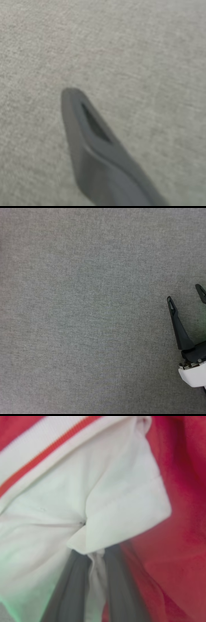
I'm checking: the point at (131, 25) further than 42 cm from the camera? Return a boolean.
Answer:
false
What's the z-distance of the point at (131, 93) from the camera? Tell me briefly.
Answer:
Estimated at 14.8 cm.
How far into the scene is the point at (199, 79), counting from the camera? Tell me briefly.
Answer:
I'd estimate 16.5 cm.
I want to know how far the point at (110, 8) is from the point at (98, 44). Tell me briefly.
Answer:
Approximately 4.7 cm.
